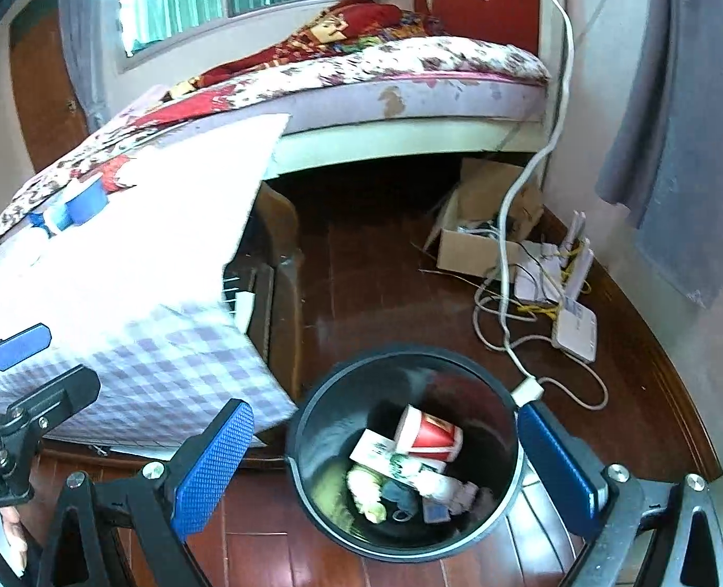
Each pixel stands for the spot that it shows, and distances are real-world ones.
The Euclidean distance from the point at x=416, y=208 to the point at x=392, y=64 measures 20.2 in.
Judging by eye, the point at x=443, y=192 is 40.7 in from the camera.
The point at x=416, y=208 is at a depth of 40.9 in.
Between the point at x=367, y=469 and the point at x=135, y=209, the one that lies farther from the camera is the point at x=367, y=469.
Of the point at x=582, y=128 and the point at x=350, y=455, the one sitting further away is the point at x=582, y=128.
